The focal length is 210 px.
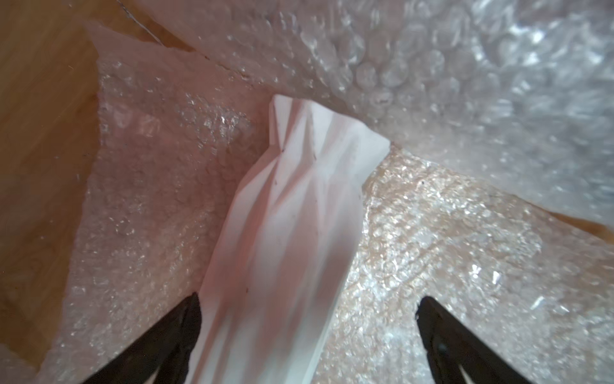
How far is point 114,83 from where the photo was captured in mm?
167

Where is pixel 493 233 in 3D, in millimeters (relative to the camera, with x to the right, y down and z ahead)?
(136, 33, 160)

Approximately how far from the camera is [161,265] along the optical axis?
18.1 cm

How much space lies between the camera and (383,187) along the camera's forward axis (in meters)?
0.161

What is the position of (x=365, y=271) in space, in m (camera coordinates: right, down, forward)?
(0.043, 0.063, 0.169)

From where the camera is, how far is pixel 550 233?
0.157m

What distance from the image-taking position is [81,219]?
181 mm

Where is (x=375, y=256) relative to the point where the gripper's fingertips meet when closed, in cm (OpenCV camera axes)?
(5.0, 0.1, 7.2)

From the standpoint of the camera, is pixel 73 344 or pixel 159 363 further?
pixel 73 344

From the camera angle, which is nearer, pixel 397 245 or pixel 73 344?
pixel 397 245

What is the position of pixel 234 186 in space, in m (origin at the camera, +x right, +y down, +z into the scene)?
(-0.060, 0.000, 0.169)

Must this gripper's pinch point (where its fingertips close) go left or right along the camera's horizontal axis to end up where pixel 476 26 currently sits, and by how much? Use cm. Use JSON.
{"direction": "right", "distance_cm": 4.4}

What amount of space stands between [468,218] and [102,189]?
0.290 metres

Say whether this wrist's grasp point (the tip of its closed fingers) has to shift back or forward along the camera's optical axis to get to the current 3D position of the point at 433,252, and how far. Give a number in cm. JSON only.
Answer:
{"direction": "forward", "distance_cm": 6.9}

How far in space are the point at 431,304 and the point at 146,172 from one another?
207mm

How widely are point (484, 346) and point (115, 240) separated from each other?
24.7 cm

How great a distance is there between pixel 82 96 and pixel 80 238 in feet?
0.361

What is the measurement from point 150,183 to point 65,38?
12.1cm

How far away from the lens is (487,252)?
0.161 meters

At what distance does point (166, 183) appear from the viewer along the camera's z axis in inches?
6.80

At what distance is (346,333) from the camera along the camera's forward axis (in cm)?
17.6

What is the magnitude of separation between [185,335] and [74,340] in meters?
0.209

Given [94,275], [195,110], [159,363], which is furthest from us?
[94,275]

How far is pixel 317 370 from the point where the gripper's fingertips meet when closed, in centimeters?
12.8

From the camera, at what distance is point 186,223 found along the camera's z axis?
17.5 centimetres

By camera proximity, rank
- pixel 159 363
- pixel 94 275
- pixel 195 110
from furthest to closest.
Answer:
pixel 94 275, pixel 195 110, pixel 159 363
